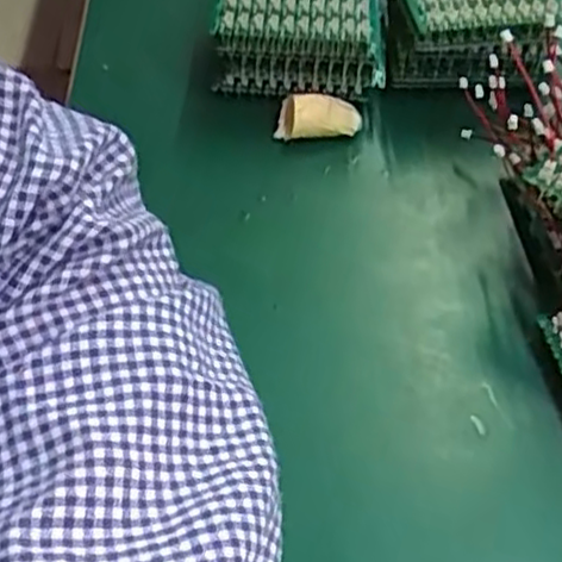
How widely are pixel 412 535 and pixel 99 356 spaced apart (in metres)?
0.132

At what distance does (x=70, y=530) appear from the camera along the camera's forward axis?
229 mm

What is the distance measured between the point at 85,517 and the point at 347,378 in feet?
0.452

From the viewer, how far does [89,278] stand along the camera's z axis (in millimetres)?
279

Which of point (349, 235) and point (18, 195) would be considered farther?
point (349, 235)

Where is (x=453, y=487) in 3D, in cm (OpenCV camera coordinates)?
(6.5, 7.8, 31.2)

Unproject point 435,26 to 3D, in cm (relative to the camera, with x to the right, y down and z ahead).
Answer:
(7.7, -12.6, 40.1)

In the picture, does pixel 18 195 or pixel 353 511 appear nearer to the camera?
pixel 18 195

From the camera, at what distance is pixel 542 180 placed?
313 millimetres

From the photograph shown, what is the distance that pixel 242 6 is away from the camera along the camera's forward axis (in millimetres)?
408

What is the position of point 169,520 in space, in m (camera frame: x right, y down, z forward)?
(-0.032, 0.069, 0.243)

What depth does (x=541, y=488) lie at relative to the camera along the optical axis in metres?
0.310

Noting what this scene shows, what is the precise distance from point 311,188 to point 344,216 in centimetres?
2.4

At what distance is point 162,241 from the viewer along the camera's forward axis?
0.303m

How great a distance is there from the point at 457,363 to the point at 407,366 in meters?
0.021

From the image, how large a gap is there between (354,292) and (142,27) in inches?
10.01

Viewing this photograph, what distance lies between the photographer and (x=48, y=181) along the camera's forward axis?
26.5 cm

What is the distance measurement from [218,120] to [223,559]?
10.24 inches

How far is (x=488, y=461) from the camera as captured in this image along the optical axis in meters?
0.318

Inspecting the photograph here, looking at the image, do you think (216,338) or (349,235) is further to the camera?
(349,235)

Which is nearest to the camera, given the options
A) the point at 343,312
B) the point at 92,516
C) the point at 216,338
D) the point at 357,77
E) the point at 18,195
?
the point at 92,516

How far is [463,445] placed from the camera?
32.2 centimetres

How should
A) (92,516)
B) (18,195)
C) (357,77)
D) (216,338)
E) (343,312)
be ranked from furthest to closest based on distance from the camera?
1. (357,77)
2. (343,312)
3. (216,338)
4. (18,195)
5. (92,516)
